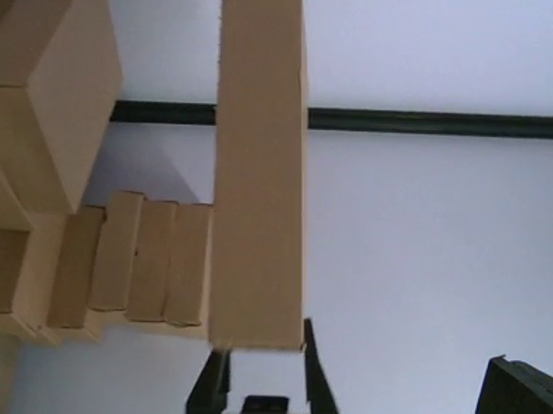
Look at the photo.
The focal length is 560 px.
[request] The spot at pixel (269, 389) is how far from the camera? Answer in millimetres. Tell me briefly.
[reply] Depth: 814 millimeters.
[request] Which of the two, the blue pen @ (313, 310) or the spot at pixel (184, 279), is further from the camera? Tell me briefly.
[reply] I can't tell, because I don't see any blue pen.
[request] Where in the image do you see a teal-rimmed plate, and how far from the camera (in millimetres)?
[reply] No teal-rimmed plate in view, so I can't say.
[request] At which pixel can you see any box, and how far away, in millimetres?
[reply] (262, 168), 388 millimeters
